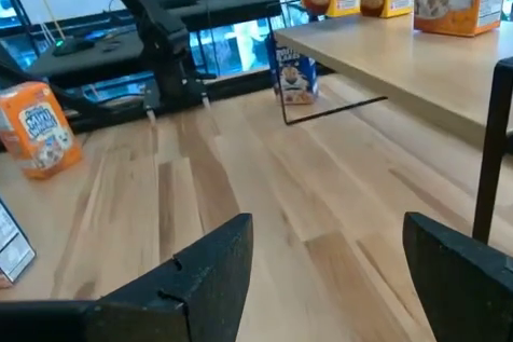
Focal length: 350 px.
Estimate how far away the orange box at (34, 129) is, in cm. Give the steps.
True size ≈ 12.8 cm
Edges: (9, 88), (59, 170)
Apparent size = √((59 − 9)² + (170 − 88)²) = 96 px
Distance = focal length × true size ÷ apparent size = 350 × 12.8 ÷ 96 = 46.7 cm
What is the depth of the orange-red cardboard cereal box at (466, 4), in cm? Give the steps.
True size ≈ 7.8 cm
Edges: (416, 4), (502, 4)
Apparent size = 502 − 416 = 86 px
Distance = focal length × true size ÷ apparent size = 350 × 7.8 ÷ 86 = 31.7 cm
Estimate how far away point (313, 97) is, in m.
0.634
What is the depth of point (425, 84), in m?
0.233
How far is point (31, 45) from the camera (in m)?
2.677
